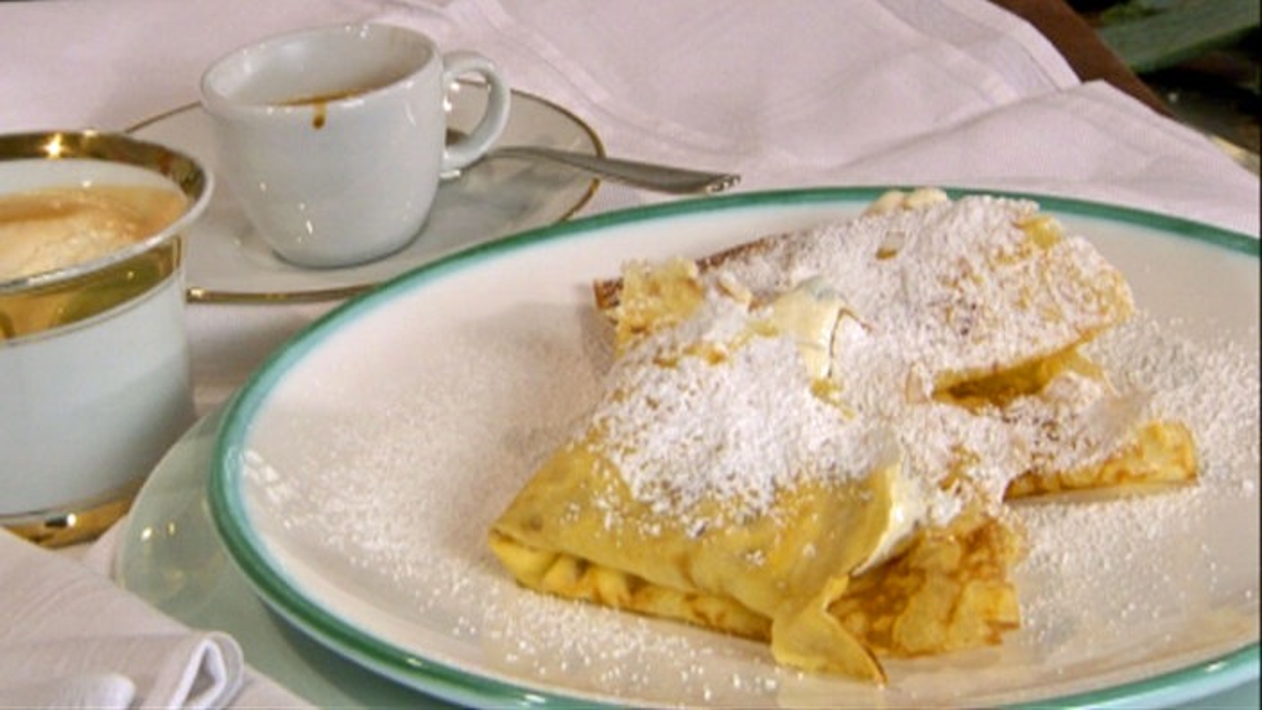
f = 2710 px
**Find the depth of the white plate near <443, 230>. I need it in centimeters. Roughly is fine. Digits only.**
77

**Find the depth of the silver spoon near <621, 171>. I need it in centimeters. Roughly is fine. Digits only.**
76

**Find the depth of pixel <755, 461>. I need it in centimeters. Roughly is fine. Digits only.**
55

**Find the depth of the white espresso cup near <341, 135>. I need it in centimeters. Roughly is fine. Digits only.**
72

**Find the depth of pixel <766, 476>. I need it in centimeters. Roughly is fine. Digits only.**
55

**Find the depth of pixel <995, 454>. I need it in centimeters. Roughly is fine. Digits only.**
54

